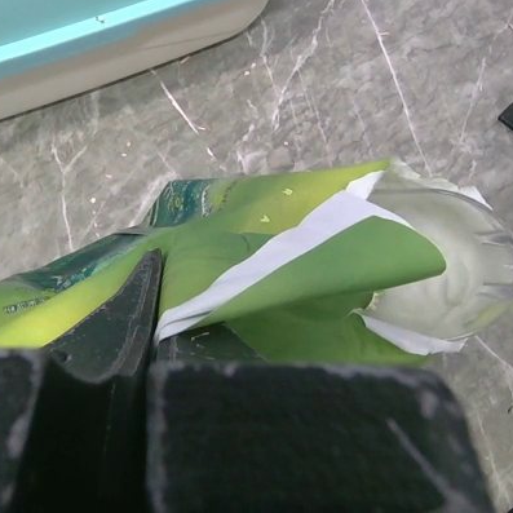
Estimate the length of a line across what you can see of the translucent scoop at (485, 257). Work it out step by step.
True size ≈ 4.6 cm
Endpoints: (484, 325), (486, 206)
Size in the image = √((486 - 484)² + (325 - 206)²) = 119 px
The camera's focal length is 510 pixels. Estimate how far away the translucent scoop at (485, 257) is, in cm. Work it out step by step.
Distance from the camera = focal length · true size / size in the image = 510 · 4.6 / 119 = 19.7 cm
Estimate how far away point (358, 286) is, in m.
0.109
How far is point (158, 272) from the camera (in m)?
0.127
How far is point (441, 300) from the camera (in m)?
0.180
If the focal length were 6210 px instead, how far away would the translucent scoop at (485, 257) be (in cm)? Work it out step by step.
Distance from the camera = focal length · true size / size in the image = 6210 · 4.6 / 119 = 240.1 cm
